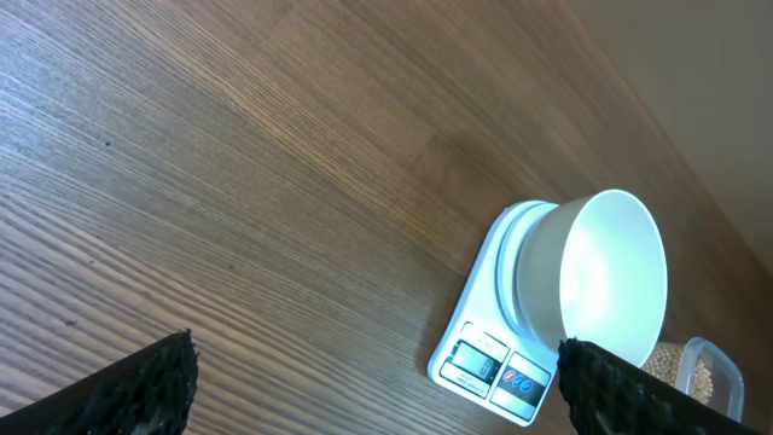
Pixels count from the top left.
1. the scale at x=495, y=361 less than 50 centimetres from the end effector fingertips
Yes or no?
Yes.
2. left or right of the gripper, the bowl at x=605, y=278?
Right.
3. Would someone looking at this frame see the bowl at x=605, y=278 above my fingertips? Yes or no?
Yes.
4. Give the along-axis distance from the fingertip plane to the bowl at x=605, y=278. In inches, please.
Approx. 10.9 inches.
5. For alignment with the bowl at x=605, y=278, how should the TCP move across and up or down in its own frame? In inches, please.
Right by 9.2 inches / down by 6.6 inches.
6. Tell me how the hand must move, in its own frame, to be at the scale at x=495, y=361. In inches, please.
Right by 4.1 inches / down by 8.6 inches / forward by 8.2 inches.
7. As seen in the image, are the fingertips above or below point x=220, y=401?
Above.
